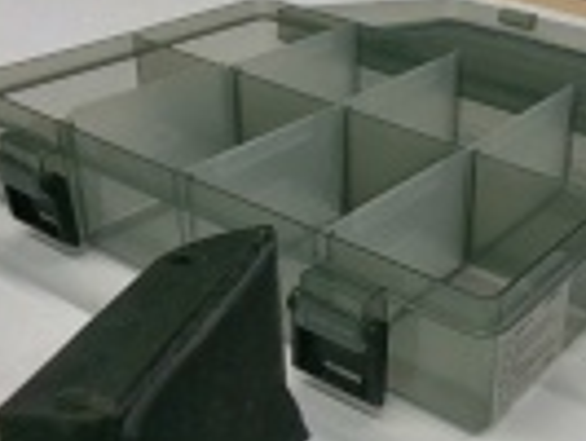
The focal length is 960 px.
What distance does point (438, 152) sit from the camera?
28.5 cm

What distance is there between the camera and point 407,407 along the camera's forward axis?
24.2 cm

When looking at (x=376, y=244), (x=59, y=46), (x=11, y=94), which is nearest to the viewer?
(x=376, y=244)

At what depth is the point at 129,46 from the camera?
0.358 m

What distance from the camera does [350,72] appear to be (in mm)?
379

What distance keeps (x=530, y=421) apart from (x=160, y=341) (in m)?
0.174

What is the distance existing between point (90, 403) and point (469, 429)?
6.85 inches

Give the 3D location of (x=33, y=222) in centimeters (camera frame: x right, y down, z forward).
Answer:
(-7.5, 0.1, 31.6)

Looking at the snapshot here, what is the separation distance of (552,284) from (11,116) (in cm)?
16.9

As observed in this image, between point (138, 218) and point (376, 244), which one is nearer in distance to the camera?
point (376, 244)

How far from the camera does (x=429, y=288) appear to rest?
0.215 metres

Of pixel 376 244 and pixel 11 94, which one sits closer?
pixel 376 244

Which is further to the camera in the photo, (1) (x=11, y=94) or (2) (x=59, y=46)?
(2) (x=59, y=46)

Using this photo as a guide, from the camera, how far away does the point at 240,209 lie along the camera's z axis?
0.251 meters

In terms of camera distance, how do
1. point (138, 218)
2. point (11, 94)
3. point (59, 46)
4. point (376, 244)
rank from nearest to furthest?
point (376, 244), point (138, 218), point (11, 94), point (59, 46)

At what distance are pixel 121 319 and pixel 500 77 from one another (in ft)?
0.903

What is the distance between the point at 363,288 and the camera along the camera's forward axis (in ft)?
0.742

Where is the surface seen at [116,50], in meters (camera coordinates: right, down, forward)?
(-0.057, -0.058, 0.354)

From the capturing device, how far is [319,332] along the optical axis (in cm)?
23.8

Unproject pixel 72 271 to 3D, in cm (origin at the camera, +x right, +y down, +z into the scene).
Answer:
(-6.1, 1.5, 30.5)

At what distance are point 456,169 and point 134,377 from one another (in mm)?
207

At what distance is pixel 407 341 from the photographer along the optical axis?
23.1 centimetres
